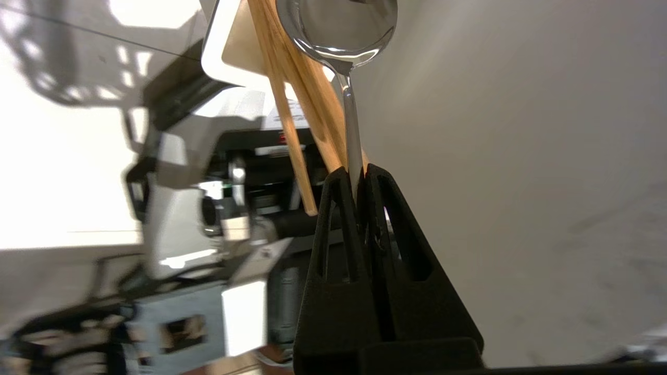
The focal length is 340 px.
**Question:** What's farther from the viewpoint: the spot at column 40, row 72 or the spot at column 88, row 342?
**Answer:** The spot at column 40, row 72

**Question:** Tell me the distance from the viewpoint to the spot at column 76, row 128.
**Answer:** Roughly 73.5 cm

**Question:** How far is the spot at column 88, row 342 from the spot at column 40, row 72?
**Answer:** Roughly 56.2 cm

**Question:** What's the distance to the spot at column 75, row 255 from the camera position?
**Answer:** Roughly 98.2 cm

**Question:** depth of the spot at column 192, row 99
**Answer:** Roughly 57.0 cm

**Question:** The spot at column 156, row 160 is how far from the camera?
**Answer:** Roughly 62.0 cm

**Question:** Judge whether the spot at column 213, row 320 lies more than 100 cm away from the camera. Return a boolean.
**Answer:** False

